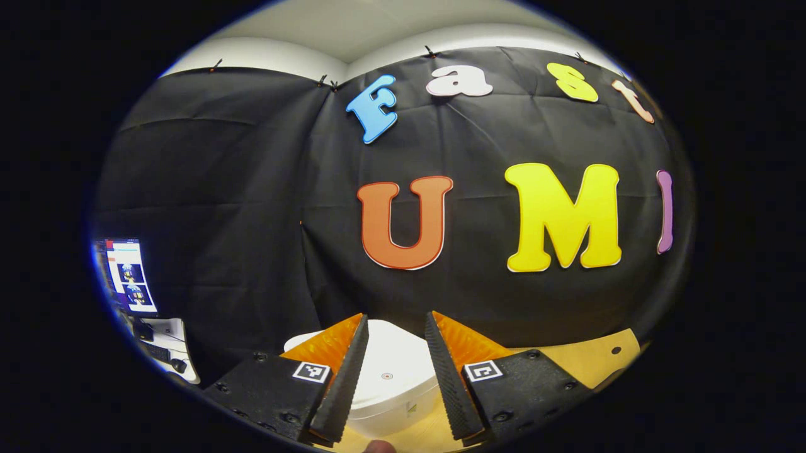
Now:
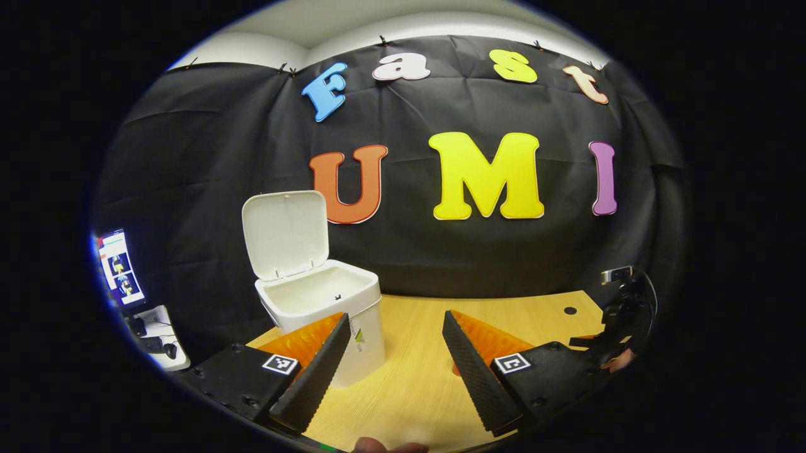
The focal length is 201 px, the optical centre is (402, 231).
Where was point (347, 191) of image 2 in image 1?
[402, 231]
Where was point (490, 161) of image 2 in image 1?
[573, 200]
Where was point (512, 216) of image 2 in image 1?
[591, 265]
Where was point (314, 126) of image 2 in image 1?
[362, 148]
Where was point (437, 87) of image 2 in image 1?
[504, 105]
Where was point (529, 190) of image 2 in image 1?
[610, 234]
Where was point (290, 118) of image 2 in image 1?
[334, 138]
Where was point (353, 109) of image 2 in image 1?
[408, 130]
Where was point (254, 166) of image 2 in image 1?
[293, 190]
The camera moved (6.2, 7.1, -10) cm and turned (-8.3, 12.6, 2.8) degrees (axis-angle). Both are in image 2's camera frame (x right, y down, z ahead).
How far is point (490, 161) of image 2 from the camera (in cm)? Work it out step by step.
In image 1: (573, 200)
Lens distortion: too large to triangulate
Estimated depth ≈ 50.3 cm
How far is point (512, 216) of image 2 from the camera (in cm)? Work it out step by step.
In image 1: (591, 265)
Lens distortion: too large to triangulate
Estimated depth ≈ 51.4 cm
